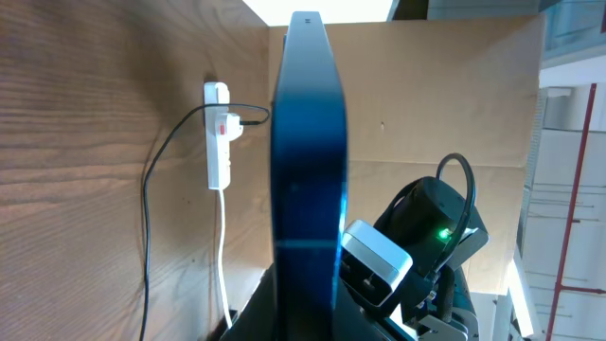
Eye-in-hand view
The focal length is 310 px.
Input: Find the depth of the socket located at (x=219, y=142). I need it in centimeters.
Output: Roughly 58.5 cm
Input: Distance between the socket located at (x=219, y=142) and the phone located at (x=308, y=142) please
I need it in centimeters.
Output: Roughly 56.2 cm
Input: I need the depth offset of the point at (x=573, y=266) relative to the point at (x=562, y=81), please. I need it in centimeters.
Output: Roughly 37.4 cm
Input: Find the depth of the phone located at (x=308, y=142). I need it in centimeters.
Output: Roughly 5.0 cm
Input: The point at (x=61, y=22) or the point at (x=567, y=82): which one is nearer the camera?
Output: The point at (x=61, y=22)
Input: When you look at this picture and think about how far things are from the camera, which would you say is nearer, the point at (x=2, y=73) or the point at (x=506, y=47)?
Output: The point at (x=2, y=73)
Input: Where along the depth axis is the point at (x=384, y=24), counting from the camera, in centimeters?
Output: Roughly 87.8 cm
